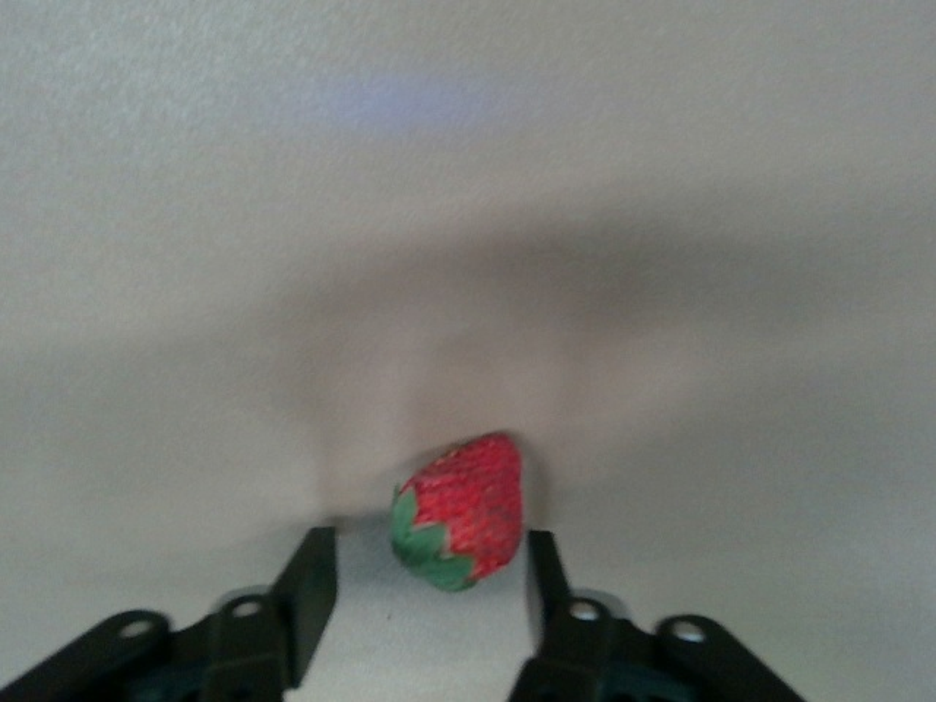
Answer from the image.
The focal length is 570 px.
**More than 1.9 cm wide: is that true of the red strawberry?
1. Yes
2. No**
1. Yes

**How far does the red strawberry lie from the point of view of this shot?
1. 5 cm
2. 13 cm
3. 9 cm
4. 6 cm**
2. 13 cm

